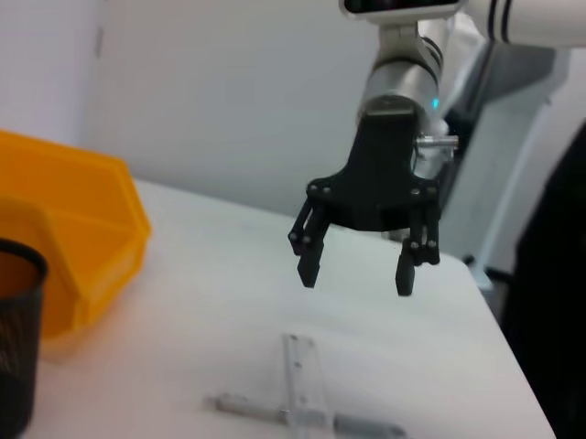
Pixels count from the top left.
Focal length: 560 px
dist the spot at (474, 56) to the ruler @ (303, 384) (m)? 1.68 meters
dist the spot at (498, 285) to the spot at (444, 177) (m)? 1.18 meters
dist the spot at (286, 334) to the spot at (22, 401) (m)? 0.24 meters
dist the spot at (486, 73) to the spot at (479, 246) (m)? 0.65 meters
